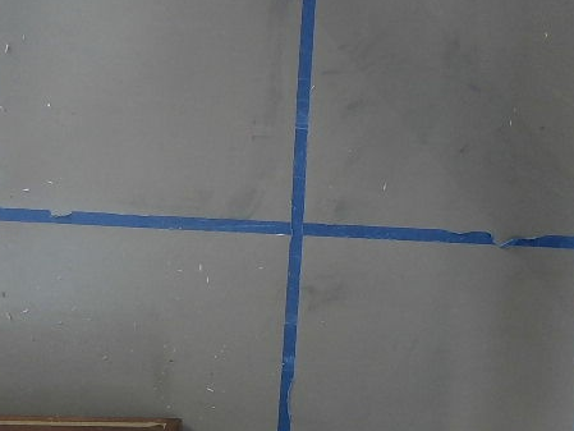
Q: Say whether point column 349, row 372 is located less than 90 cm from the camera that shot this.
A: Yes
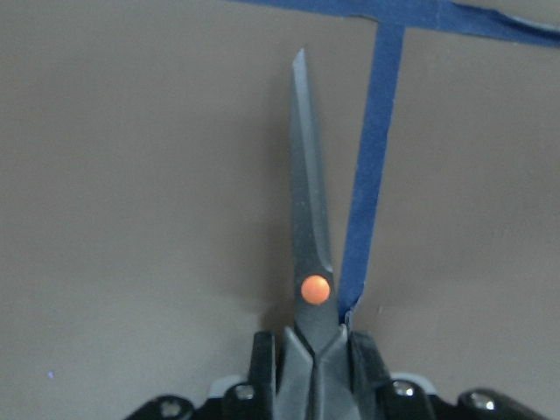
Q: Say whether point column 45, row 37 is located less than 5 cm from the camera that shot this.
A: No
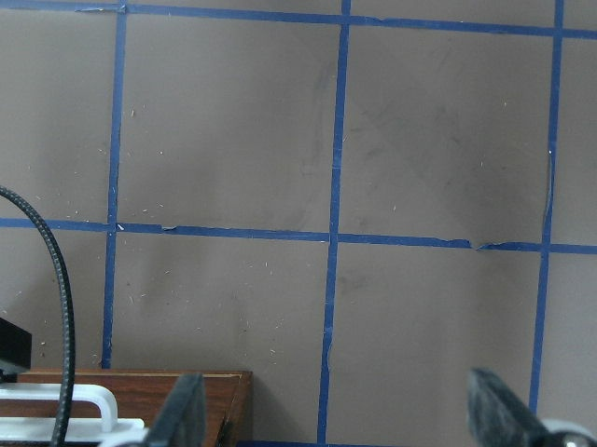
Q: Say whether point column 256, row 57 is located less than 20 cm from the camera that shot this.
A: No
